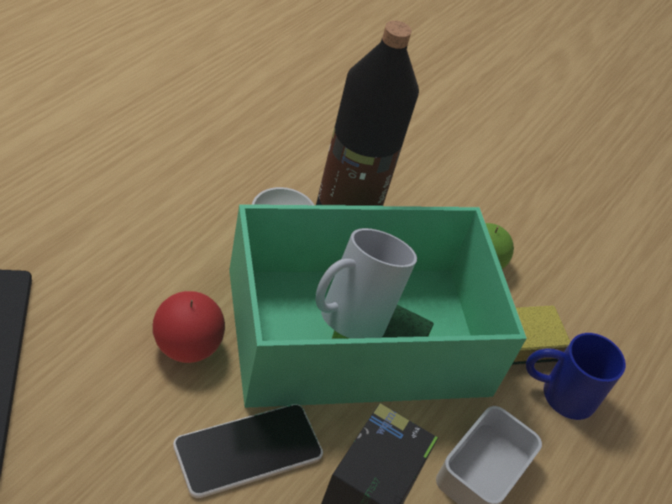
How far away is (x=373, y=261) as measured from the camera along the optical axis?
977 mm

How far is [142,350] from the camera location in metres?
1.040

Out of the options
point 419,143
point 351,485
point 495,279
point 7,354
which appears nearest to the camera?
point 351,485

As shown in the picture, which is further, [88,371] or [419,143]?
[419,143]

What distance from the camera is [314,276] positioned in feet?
3.797

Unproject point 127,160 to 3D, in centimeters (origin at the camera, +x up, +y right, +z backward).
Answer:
(12.4, -28.5, -123.6)

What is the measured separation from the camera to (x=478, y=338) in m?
0.988

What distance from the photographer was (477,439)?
1.041 m

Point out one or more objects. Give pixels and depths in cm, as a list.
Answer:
- phone [246,450]: 97.2 cm

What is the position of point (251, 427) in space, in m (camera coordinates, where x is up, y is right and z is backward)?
(-0.192, -0.092, -0.992)

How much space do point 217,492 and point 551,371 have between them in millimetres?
431

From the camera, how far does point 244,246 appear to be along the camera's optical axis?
101.3cm

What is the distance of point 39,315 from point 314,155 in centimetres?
46.1

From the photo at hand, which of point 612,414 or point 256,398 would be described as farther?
point 612,414

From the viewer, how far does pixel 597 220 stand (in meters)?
1.334

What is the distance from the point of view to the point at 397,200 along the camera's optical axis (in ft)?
4.210

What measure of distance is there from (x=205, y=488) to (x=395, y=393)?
0.803ft

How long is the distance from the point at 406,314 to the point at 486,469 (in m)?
0.204
